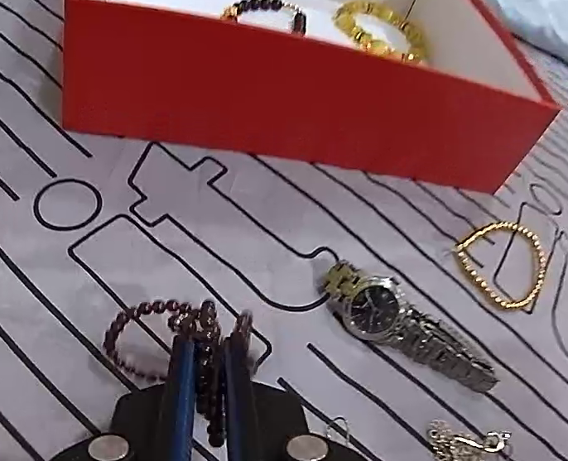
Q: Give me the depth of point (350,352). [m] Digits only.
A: 0.186
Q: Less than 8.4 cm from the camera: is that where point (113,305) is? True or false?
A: False.
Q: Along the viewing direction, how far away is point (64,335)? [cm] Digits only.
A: 15.1
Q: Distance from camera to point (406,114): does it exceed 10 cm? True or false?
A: True.
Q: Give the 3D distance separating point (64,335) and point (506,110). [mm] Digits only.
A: 206
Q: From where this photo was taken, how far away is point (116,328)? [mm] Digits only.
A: 158
